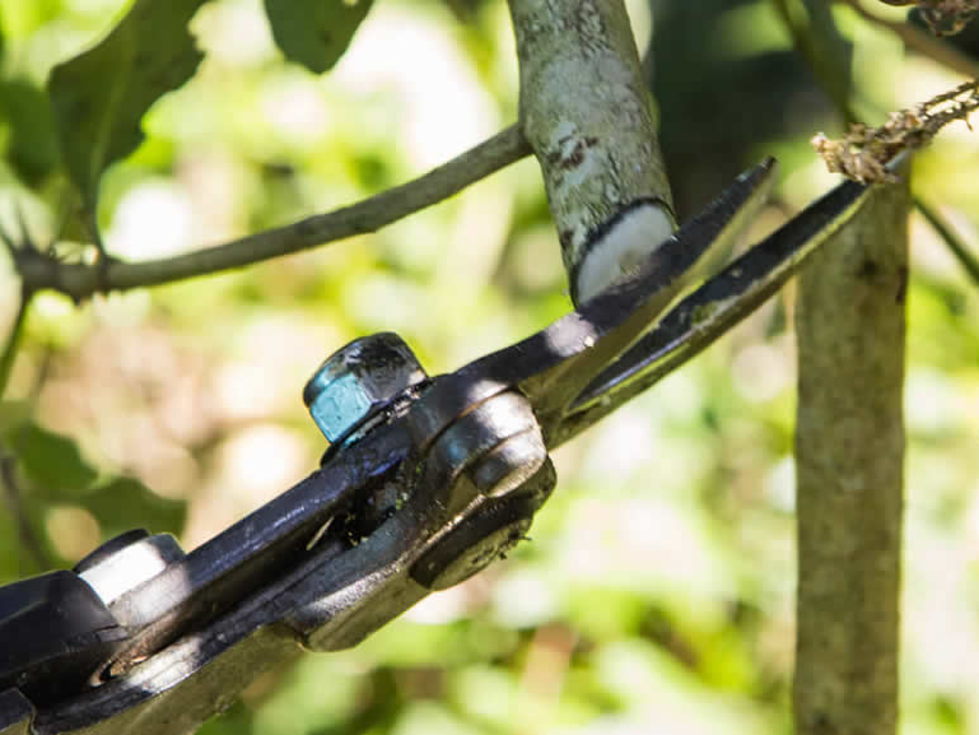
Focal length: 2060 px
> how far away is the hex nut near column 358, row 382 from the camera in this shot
It's about 324mm away.
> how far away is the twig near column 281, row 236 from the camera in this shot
It's about 421mm away.
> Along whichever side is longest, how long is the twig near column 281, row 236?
102mm.
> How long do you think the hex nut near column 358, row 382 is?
19mm, roughly.
